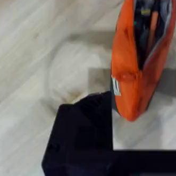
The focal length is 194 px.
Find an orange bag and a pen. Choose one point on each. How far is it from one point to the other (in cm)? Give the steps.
Orange bag: pixel (138, 64), depth: about 29.8 cm
Pen: pixel (154, 24), depth: about 33.6 cm
Offset in the image plane: about 8.0 cm
Depth offset = 33.6 - 29.8 = 3.8 cm
Total distance = sqrt(offset in the image plane^2 + depth offset^2) = sqrt(8.0^2 + 3.8^2) = 8.9 cm
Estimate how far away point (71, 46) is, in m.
0.38
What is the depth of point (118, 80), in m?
0.33
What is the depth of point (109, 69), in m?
0.39
